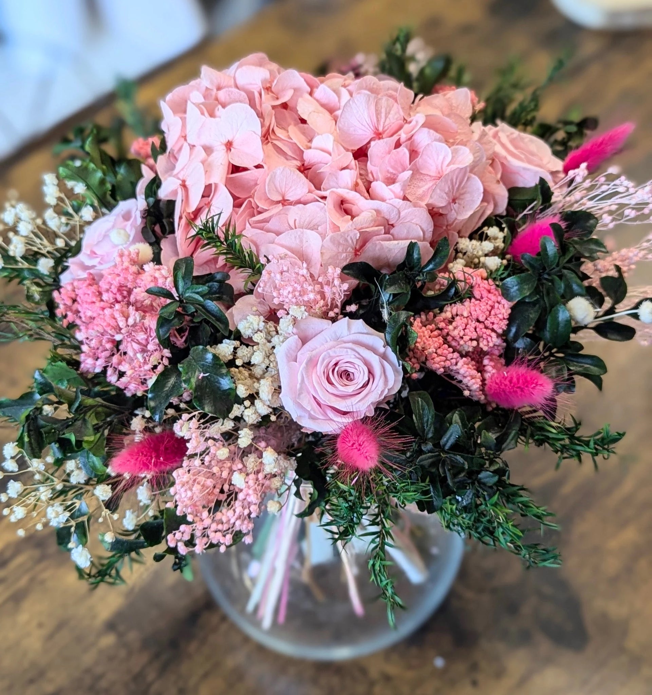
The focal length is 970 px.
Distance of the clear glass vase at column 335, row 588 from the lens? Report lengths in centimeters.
57.3 cm.

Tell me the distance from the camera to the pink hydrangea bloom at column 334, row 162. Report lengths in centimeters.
39.6 cm.

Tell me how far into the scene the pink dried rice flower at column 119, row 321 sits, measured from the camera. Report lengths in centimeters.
38.3 cm.

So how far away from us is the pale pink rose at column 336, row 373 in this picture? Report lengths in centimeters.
37.0 cm.

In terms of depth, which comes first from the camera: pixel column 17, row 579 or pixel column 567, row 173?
Pixel column 567, row 173.

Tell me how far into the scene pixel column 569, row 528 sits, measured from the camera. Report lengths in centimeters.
58.0 cm.

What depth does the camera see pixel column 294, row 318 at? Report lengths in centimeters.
37.5 cm.

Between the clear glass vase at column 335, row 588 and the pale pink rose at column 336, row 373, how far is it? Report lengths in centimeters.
24.2 cm.

